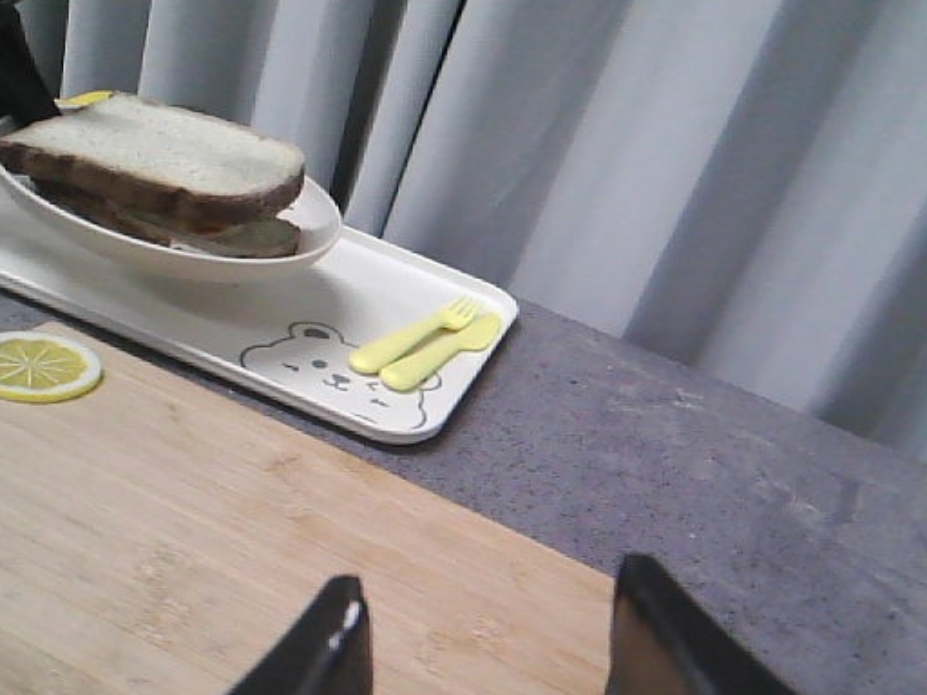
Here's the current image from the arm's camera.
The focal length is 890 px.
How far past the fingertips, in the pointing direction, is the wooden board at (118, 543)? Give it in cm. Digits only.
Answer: 20.2
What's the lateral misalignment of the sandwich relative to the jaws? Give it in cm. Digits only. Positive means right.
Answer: -17.6
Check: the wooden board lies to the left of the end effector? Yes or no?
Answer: Yes
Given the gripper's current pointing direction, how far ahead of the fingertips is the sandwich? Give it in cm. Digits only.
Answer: 39.6
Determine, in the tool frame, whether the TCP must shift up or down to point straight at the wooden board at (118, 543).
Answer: down
